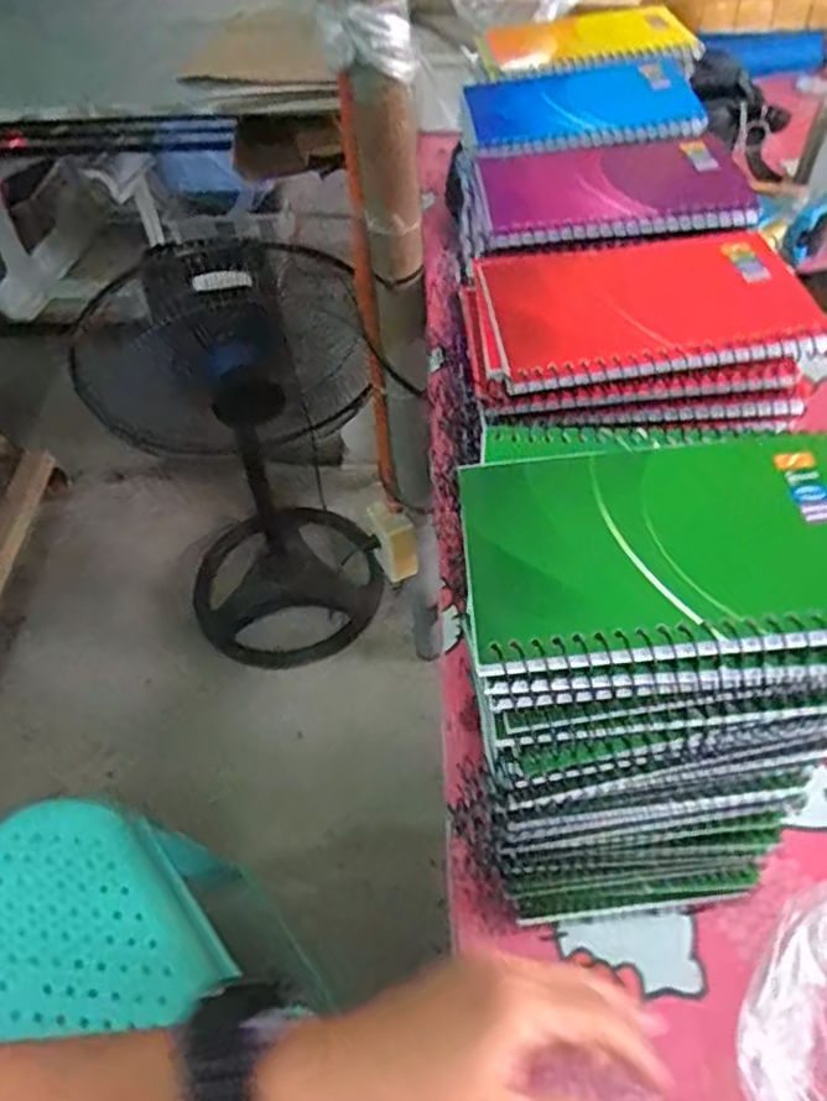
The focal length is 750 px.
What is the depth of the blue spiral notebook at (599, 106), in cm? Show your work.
Edge pixels: (460, 123), (699, 99)
Physical size ~ 14.4 cm
Apparent size = sqrt((699 - 460)**2 + (123 - 99)**2) = 240 px
Depth = focal length * physical size / apparent size = 750 * 14.4 / 240 = 45.0 cm
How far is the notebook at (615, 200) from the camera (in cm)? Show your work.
Edge pixels: (474, 203), (746, 177)
Physical size ~ 14.4 cm
Apparent size = sqrt((746 - 474)**2 + (203 - 177)**2) = 273 px
Depth = focal length * physical size / apparent size = 750 * 14.4 / 273 = 39.6 cm
